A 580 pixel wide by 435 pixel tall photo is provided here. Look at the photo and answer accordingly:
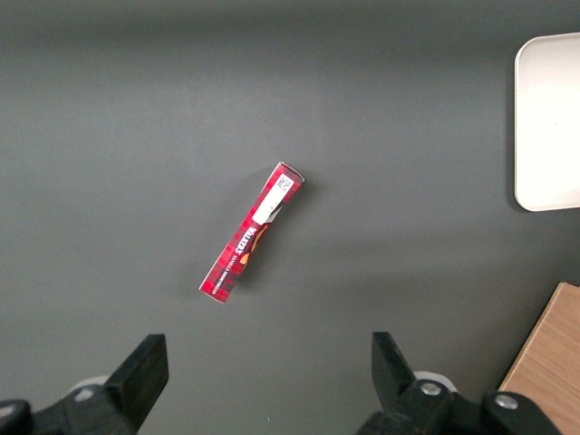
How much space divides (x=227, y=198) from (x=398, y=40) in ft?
1.147

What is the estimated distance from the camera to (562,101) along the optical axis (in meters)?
0.536

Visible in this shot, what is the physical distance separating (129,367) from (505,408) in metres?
0.111

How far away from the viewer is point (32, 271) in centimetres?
57.4

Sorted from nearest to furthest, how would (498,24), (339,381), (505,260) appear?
(498,24), (505,260), (339,381)

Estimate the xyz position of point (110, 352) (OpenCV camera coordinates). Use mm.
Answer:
(-316, 227, 605)

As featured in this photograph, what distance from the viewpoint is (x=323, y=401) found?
61.9 cm

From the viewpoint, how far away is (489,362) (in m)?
0.606

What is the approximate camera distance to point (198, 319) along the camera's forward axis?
0.589 meters

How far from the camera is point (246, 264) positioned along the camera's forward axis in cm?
55.6

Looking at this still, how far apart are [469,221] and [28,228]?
2.335ft

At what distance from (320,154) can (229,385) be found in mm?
424

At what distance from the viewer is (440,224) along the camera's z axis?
0.564 meters

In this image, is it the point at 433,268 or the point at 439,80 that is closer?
the point at 439,80

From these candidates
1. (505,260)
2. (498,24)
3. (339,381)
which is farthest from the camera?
(339,381)

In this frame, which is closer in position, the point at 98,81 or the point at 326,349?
the point at 98,81

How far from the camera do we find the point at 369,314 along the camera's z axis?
592 millimetres

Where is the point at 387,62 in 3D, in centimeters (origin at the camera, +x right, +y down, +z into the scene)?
(14.1, -23.9, 52.2)

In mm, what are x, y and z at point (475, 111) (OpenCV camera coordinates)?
(280, -169, 537)

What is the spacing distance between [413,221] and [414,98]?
19.0 centimetres

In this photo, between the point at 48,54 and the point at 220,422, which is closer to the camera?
the point at 48,54

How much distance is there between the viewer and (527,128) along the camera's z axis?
0.541 metres

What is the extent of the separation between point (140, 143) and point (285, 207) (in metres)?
0.245
